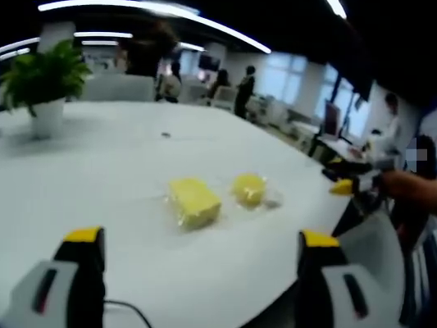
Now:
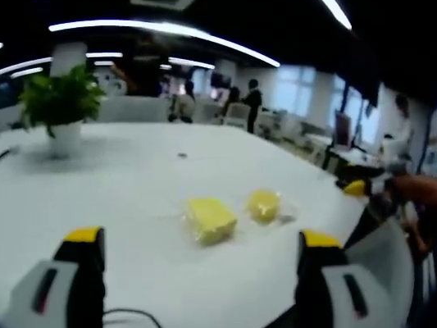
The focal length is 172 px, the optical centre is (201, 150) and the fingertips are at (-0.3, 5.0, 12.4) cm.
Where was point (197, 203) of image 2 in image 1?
[180, 186]
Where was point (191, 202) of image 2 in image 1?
[174, 185]
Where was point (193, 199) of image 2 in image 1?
[177, 182]
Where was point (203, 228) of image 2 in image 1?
[186, 212]
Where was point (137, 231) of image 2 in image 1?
[118, 214]
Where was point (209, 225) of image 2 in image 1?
[192, 209]
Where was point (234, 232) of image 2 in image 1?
[218, 216]
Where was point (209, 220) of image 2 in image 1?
[192, 203]
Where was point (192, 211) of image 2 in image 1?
[174, 194]
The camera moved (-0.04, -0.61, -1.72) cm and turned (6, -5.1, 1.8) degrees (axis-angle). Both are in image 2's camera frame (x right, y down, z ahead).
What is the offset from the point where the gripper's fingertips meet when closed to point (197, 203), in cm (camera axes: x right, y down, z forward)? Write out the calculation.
Match in image 1: (180, 186)
Lens distortion: small
With the camera's turn undone = (180, 186) rotated by (-6, 5.1, -1.8) degrees = (197, 205)
Shift in y = 205 - 203 = 2 px, too small to triangulate
Depth ≈ 32.8 cm
Right of the camera ≈ -0.8 cm
Down from the camera ≈ 10.4 cm
Offset = (right, down, depth) - fingertips = (-0.8, 10.4, 32.8) - (-0.3, 5.0, 12.4) = (-0.5, 5.4, 20.4) cm
Would closing now pinch that exact spot? no
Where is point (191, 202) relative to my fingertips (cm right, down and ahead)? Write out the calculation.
Match in image 1: (174, 185)
Lens distortion: small
With the camera's turn undone = (174, 185) rotated by (-6, 5.1, -1.8) degrees = (190, 204)
Shift in y = 204 - 202 = 2 px, too small to triangulate
Depth ≈ 32.9 cm
Right of the camera ≈ -1.9 cm
Down from the camera ≈ 10.1 cm
Offset = (right, down, depth) - fingertips = (-1.9, 10.1, 32.9) - (-0.3, 5.0, 12.4) = (-1.6, 5.1, 20.5) cm
Would closing now pinch that exact spot? no
